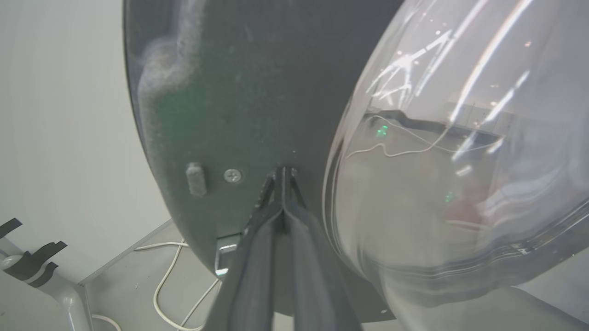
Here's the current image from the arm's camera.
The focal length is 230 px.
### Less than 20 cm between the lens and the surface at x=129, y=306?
no

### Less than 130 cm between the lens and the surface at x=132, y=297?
yes

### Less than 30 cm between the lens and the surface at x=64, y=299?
no

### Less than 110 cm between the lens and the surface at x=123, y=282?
yes

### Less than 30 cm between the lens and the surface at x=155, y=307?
no

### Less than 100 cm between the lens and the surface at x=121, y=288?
yes

